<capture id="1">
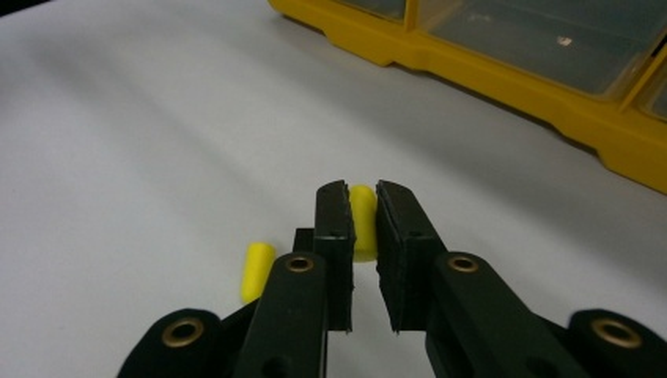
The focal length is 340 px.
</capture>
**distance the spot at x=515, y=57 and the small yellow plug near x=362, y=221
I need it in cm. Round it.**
14 centimeters

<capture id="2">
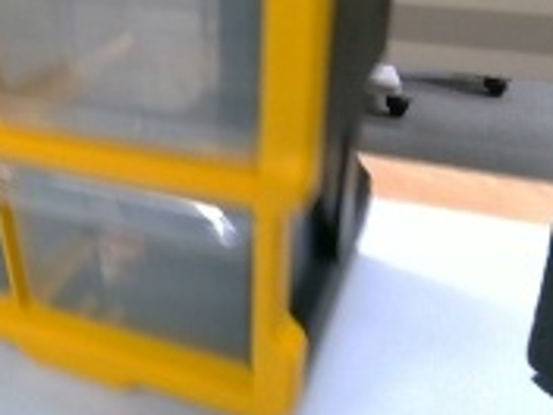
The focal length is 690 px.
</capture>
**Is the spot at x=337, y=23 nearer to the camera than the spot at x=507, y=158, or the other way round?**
the spot at x=337, y=23

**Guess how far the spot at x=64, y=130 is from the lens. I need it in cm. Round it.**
25 centimeters

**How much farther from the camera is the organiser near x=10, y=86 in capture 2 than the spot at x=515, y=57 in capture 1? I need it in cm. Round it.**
7 centimeters

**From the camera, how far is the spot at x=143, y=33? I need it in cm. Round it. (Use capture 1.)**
29 centimeters

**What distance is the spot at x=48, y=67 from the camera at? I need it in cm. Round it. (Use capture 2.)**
24 centimeters

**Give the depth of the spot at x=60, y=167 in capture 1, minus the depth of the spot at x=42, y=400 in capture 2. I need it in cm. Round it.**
-10 centimeters

